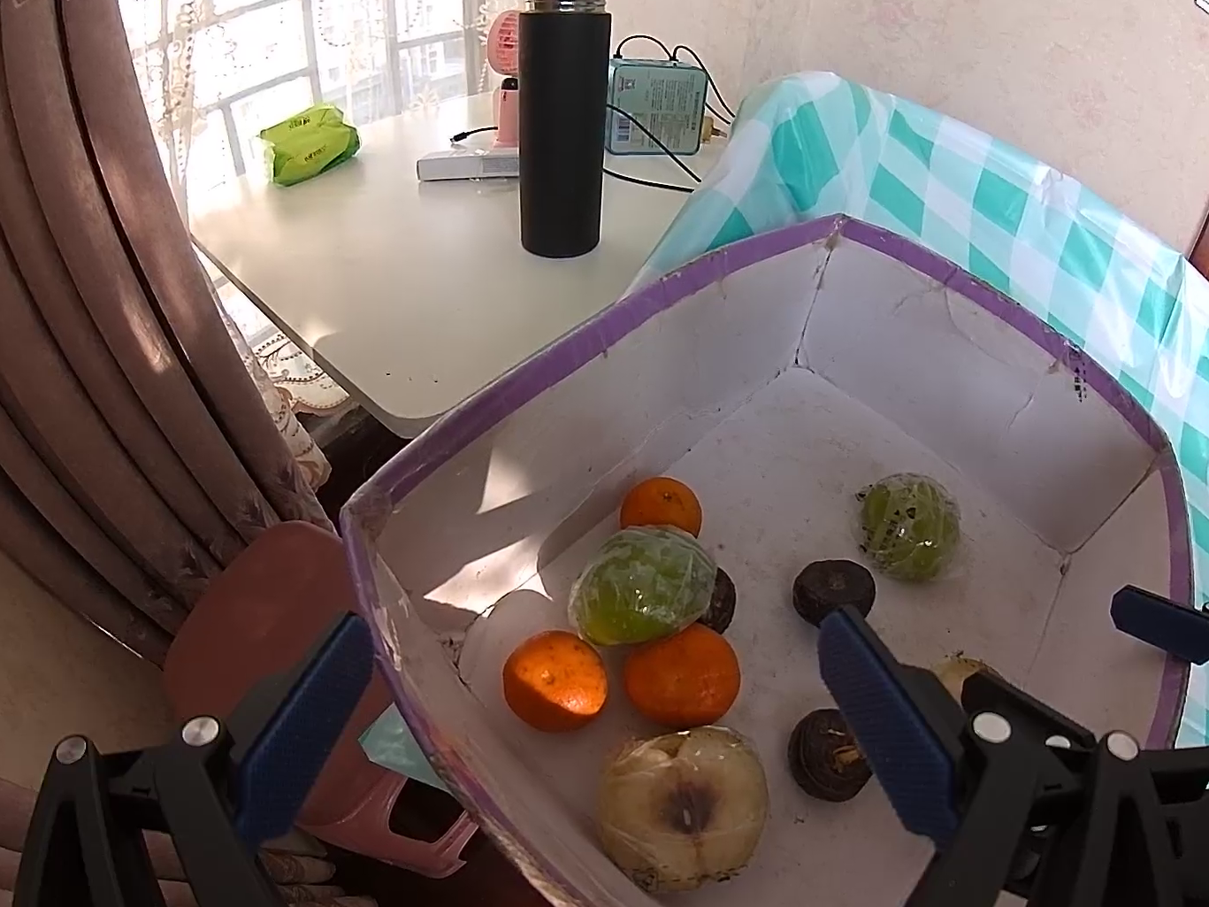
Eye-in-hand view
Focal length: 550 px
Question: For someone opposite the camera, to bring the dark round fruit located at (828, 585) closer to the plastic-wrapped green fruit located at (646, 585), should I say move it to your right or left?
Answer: right

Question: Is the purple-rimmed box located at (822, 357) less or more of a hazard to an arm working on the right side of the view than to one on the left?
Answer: more

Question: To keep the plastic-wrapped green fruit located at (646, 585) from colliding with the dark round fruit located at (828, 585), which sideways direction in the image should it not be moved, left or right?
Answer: right

